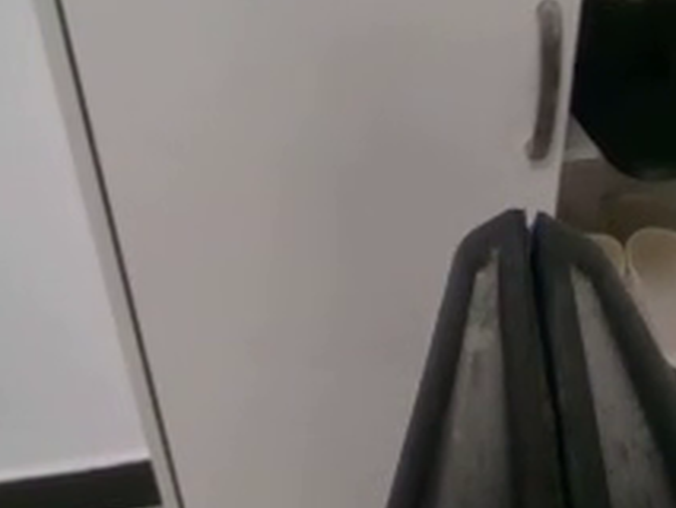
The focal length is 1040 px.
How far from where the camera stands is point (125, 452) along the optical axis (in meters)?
1.021

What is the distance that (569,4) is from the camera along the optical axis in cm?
46.8

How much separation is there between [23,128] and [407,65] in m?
0.398

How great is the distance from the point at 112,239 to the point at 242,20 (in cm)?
12.6

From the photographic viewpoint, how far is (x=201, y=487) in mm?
644

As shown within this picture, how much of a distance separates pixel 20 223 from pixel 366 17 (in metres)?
0.461

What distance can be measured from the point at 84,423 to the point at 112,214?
1.751ft

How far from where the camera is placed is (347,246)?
0.538 metres

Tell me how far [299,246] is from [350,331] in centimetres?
7.0

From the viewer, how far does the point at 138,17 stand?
441 millimetres

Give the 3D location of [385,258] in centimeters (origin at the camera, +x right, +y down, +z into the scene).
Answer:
(2.5, 0.3, 54.9)

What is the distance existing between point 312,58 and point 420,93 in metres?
0.054

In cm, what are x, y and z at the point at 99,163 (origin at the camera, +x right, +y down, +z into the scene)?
(-10.5, -4.0, 48.1)

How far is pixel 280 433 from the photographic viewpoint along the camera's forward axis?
62.6cm

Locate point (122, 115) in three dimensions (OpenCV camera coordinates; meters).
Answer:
(-0.092, -0.059, 0.469)

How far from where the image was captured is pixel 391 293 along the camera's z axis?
1.856 feet

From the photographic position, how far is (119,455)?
102.5 cm

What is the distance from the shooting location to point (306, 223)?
524mm
